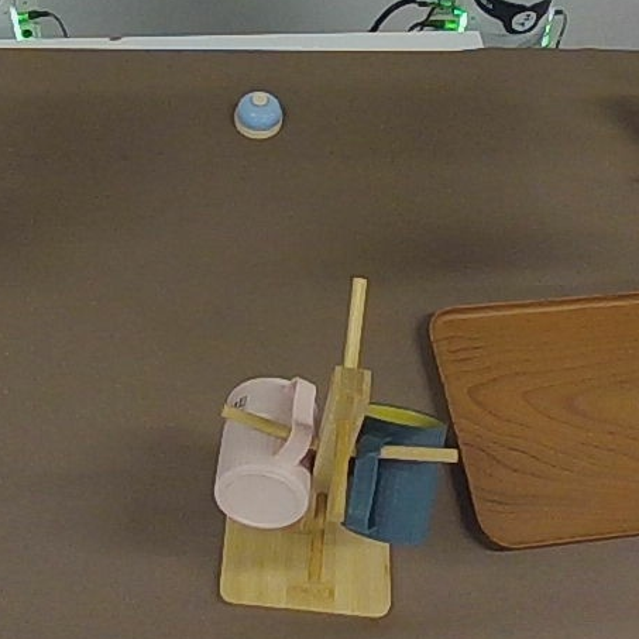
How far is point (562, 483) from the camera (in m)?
0.88
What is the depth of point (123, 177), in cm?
110.9
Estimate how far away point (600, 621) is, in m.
0.81
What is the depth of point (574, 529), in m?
0.85
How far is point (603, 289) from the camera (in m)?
1.01
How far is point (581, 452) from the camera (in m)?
0.90
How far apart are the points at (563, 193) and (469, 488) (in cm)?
42.1
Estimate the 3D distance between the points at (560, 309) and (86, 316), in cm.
54.2
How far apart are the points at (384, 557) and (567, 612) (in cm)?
17.4
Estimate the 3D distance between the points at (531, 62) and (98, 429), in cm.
78.6
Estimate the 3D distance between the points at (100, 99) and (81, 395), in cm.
43.2
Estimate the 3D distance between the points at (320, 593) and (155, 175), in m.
0.54
